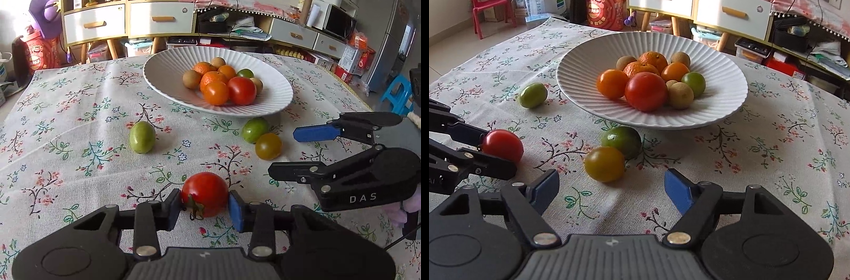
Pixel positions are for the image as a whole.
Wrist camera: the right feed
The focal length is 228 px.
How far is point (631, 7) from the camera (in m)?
1.138
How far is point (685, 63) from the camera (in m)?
0.257
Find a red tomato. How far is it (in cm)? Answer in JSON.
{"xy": [646, 91], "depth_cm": 19.4}
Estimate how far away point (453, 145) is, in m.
0.207
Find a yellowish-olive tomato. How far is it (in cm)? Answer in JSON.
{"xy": [604, 164], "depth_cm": 16.3}
